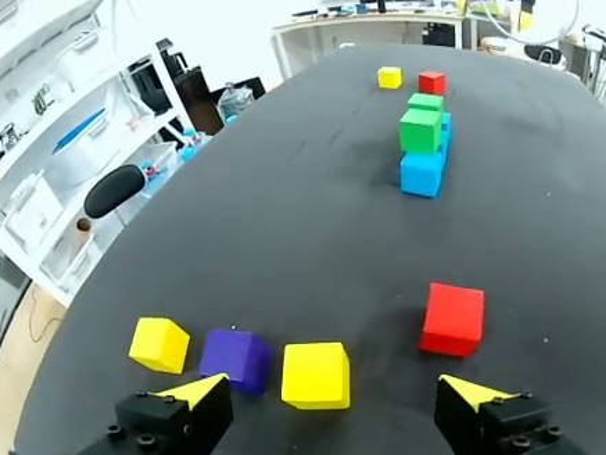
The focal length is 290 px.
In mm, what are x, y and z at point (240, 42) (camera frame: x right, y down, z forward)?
(-611, -1736, 2280)

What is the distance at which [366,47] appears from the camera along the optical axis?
695mm

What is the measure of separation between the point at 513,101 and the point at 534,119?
0.063 meters

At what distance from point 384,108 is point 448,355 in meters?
0.337

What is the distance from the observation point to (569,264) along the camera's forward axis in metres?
0.151

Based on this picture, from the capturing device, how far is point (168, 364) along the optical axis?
0.543 ft

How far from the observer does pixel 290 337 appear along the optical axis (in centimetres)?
17.7

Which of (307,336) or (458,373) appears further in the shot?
(307,336)

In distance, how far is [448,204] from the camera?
222mm

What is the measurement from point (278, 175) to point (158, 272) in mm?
157

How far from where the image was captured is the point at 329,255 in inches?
8.51

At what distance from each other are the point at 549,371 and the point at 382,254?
5.62 inches

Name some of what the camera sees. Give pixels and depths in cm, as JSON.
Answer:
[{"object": "red cube", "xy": [452, 318], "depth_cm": 12.8}, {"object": "purple cube", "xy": [236, 355], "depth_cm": 14.6}]

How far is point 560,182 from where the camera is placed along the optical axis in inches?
8.22

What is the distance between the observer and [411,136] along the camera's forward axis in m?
0.222

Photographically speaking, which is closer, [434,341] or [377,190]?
[434,341]

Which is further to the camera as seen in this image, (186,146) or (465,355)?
(186,146)

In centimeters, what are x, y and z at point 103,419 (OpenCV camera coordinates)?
(-17.3, 14.6, 15.9)
